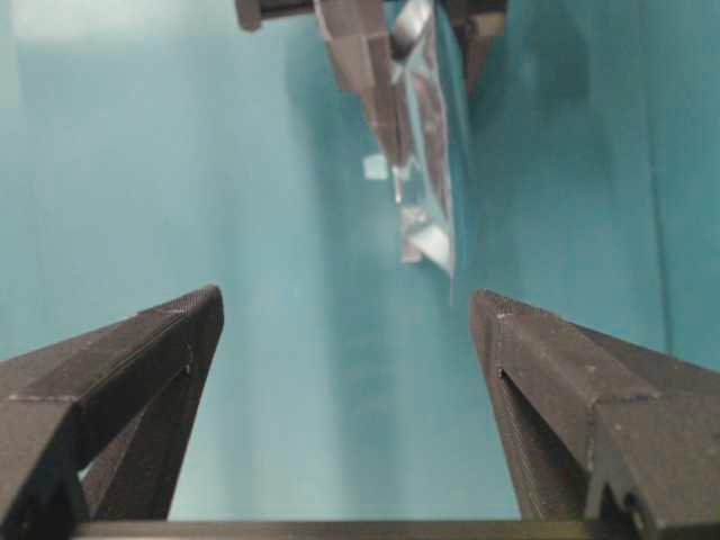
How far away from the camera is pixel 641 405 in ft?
0.286

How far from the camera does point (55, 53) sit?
0.396m

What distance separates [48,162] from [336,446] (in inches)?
8.77

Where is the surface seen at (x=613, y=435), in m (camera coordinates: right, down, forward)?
(0.030, 0.018, 0.084)

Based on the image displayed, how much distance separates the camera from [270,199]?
0.404 m

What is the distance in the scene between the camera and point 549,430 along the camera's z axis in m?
0.124

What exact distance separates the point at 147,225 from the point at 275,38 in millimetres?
124

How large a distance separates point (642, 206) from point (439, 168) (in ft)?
0.616

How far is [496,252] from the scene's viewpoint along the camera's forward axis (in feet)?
1.345

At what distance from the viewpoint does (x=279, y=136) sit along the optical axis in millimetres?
403

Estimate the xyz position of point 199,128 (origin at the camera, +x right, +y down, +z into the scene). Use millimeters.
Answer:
(-85, -83, 401)

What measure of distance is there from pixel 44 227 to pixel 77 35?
0.347 feet

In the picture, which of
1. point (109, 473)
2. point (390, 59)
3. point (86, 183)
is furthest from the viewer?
point (86, 183)

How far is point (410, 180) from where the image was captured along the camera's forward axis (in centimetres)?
37.2

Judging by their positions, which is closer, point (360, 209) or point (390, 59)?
point (390, 59)

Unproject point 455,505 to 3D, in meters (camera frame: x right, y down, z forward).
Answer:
(0.057, 0.128, 0.416)

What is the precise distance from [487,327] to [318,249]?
0.274 m

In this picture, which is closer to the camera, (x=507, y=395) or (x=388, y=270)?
(x=507, y=395)

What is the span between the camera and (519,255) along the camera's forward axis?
0.411m

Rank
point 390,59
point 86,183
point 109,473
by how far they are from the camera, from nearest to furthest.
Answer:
point 109,473
point 390,59
point 86,183

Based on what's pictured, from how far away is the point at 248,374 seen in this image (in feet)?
1.340

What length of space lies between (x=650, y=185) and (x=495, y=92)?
0.102 metres
